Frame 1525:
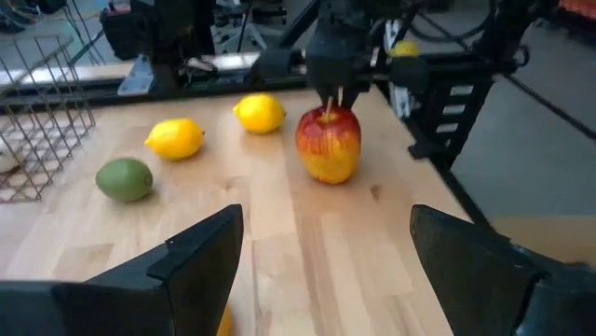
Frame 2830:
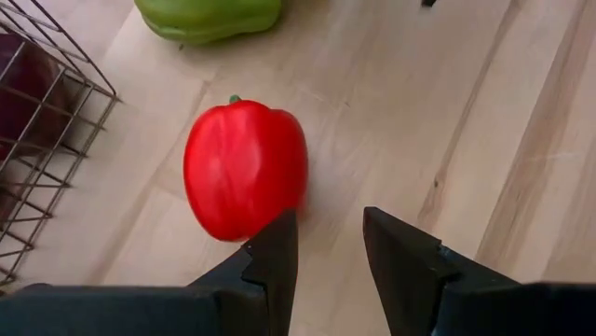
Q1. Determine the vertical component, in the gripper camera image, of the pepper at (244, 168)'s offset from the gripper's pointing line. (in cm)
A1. 0.3 centimeters up

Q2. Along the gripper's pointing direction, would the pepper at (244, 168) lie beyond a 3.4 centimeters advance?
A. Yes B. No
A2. A

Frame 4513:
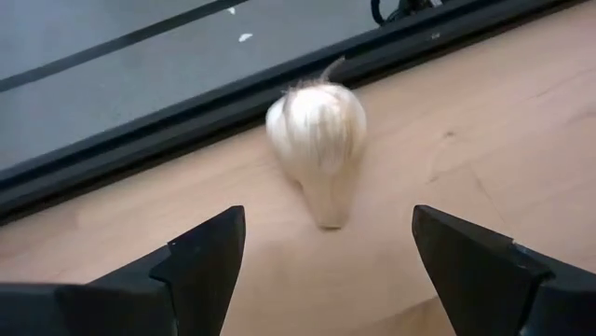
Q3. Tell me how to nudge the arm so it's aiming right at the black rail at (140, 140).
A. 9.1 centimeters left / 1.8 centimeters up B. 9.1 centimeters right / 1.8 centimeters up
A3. A

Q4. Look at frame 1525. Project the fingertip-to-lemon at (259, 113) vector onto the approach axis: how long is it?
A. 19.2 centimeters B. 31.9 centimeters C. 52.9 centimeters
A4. B

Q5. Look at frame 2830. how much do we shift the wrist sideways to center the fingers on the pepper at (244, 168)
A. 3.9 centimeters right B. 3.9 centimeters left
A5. B

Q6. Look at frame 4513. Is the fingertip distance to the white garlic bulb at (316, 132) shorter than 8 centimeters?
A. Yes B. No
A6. A

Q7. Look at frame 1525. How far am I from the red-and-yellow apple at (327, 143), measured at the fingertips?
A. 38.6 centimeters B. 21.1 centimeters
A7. B

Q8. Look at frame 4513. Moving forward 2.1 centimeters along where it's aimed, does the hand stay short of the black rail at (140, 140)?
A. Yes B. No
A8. A

